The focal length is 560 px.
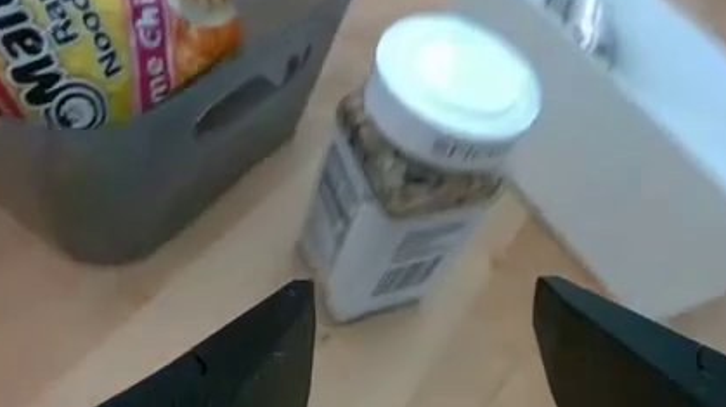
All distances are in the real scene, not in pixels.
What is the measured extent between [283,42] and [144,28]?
59 millimetres

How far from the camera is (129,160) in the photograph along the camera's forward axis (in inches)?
6.23

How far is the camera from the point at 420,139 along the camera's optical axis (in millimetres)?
138

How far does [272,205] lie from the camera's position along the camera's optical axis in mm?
238

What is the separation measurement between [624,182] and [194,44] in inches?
7.16

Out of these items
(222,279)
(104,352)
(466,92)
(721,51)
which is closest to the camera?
(466,92)

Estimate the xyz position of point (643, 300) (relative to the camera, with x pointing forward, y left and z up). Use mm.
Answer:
(241, -121, -42)

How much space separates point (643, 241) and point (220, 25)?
0.197 m

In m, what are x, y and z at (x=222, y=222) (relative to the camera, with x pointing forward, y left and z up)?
(0.227, 0.057, -0.008)

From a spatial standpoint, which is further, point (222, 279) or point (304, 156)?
point (304, 156)

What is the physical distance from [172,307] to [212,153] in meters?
0.057

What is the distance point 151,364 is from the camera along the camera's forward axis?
0.187m

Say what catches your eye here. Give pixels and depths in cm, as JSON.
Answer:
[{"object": "white bin", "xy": [676, 177], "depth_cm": 20.3}, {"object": "jar", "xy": [406, 177], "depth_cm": 15.0}, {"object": "white lid", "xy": [456, 68], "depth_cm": 14.5}]

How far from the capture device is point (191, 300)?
8.02 inches

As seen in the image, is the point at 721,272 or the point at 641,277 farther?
the point at 641,277

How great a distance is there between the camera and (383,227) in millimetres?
164

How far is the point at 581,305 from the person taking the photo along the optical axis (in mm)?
89

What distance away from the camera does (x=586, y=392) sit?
0.085 metres
